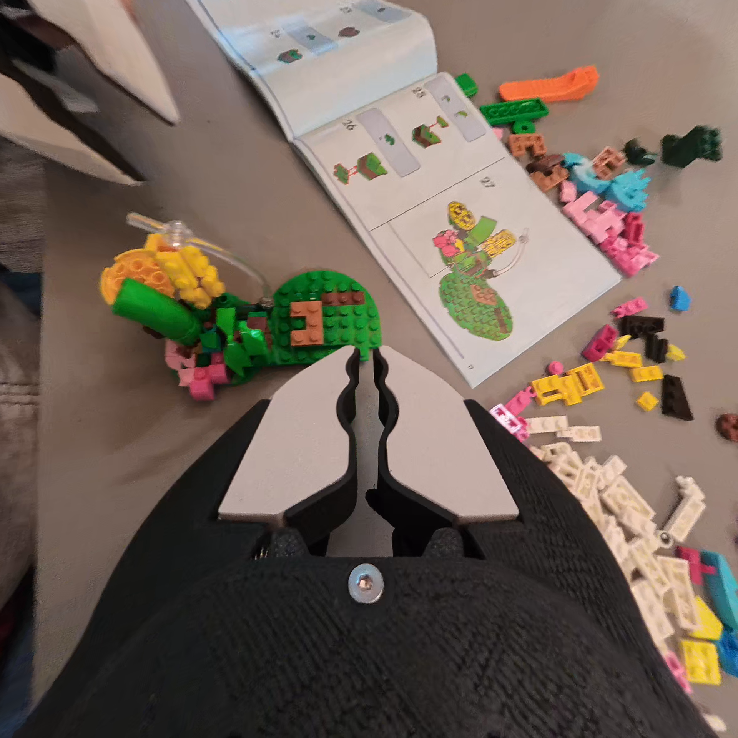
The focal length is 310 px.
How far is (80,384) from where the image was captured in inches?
6.23

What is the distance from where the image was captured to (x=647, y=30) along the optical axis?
0.258 metres

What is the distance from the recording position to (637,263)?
197 mm

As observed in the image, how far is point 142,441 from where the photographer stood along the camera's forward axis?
15.4cm

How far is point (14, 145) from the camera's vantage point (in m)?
0.977

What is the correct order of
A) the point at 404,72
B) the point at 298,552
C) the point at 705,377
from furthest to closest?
the point at 404,72, the point at 705,377, the point at 298,552

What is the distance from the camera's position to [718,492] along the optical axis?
0.170 m

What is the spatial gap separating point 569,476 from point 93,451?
24.1 cm

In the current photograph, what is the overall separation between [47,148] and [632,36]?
1.363 ft

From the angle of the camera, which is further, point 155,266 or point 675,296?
point 675,296

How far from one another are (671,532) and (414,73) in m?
0.323

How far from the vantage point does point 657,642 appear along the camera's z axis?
145 mm

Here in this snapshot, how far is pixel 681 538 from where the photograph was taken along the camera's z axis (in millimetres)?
159

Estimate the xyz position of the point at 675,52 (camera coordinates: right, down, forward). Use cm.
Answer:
(25.1, -25.9, 25.4)

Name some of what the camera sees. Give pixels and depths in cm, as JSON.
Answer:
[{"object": "model", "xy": [339, 319], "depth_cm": 16.9}, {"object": "open instruction booklet", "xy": [459, 200], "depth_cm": 20.2}]

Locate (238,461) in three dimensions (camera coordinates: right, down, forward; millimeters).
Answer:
(-32, 22, 75)

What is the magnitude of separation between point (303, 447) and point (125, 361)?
0.464 feet

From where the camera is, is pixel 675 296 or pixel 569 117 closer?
pixel 675 296
